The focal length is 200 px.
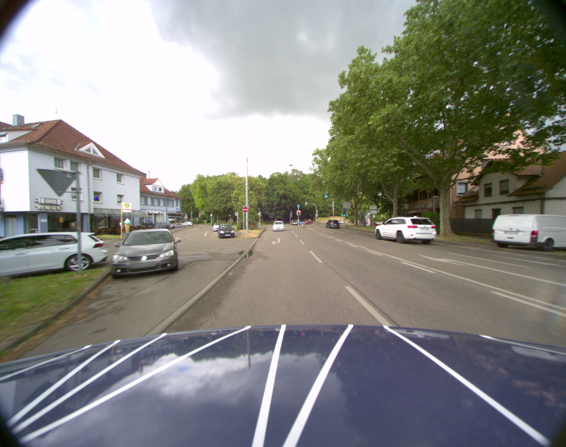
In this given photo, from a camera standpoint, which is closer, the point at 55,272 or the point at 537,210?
the point at 55,272

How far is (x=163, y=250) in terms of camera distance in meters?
6.51

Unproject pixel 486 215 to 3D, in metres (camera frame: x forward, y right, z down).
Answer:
(20.52, 20.87, -1.07)

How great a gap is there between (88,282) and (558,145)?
24.5 m

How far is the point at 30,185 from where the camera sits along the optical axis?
18.0 meters

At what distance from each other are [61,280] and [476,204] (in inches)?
1255

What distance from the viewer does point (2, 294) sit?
14.5 ft

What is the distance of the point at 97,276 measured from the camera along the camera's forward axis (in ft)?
21.0

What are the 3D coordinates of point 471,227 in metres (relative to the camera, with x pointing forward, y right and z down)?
(20.46, 19.33, 0.16)

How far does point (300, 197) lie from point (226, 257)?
207ft

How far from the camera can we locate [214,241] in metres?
18.6

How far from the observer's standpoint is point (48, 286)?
511 centimetres

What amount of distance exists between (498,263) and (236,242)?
15.6 m

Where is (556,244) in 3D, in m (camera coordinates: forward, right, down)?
(10.09, 13.83, 0.96)

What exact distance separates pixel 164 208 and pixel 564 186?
183ft

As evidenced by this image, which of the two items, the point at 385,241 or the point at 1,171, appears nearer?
the point at 385,241

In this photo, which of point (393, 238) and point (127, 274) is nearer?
point (127, 274)

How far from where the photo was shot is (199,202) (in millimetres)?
79172

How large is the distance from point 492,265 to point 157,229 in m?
41.3

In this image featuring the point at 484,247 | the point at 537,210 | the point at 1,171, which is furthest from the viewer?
the point at 1,171

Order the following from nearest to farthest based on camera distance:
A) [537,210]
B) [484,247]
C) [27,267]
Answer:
[27,267]
[484,247]
[537,210]

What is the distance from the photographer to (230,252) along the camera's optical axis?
11804 millimetres

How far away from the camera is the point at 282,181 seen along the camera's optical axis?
226ft
